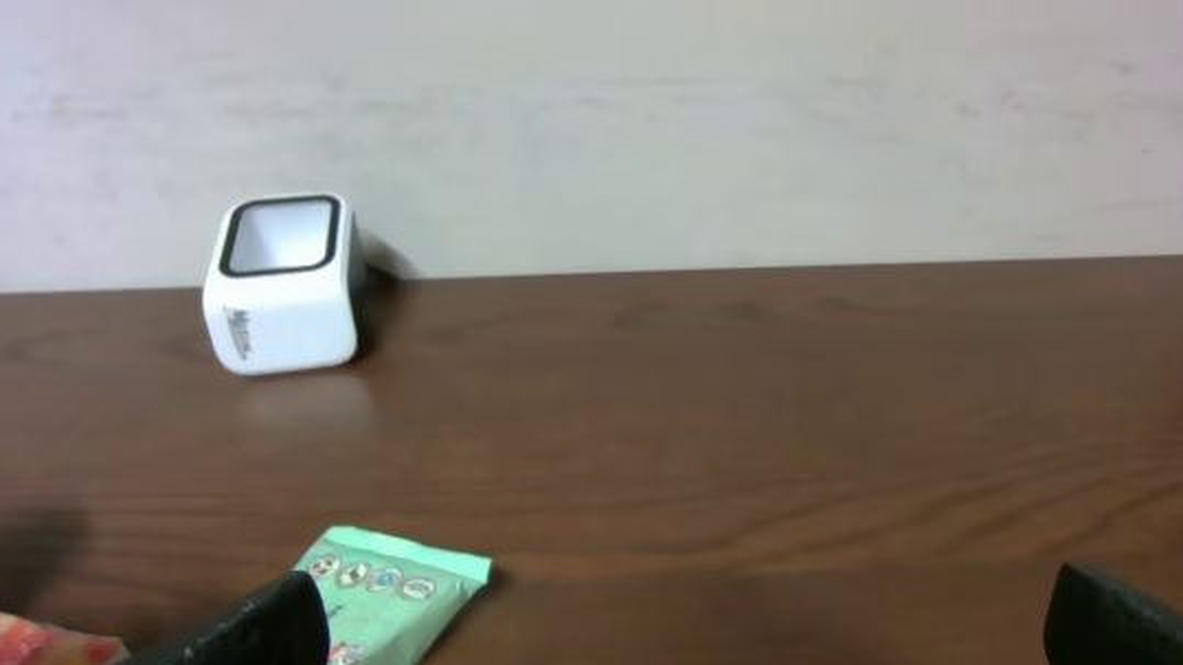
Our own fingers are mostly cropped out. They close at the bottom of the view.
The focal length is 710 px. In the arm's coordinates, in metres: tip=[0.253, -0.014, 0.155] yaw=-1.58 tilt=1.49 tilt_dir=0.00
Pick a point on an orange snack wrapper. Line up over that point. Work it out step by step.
Orange snack wrapper: pixel (42, 659)
Where the gripper would land: below the image
Offset right in the image ≈ -0.226 m
Offset up in the image ≈ 0.098 m
Image right, in the arm's axes = (cos(yaw), sin(yaw)) = (cos(-1.58), sin(-1.58)) = (-0.009, -1.000)
Image up, in the arm's axes = (-sin(yaw), cos(yaw)) = (1.000, -0.009)
Move = offset right * image right + offset up * image up = -0.226 * (-0.009, -1.000) + 0.098 * (1.000, -0.009) = (0.100, 0.225) m
Goal = tip + move = (0.253, -0.014) + (0.100, 0.225) = (0.353, 0.211) m
Distance to move = sqrt(0.100^2 + 0.225^2) = 0.246 m
Lined up before moving (within 0.02 m)? 0.246 >= 0.02, so no
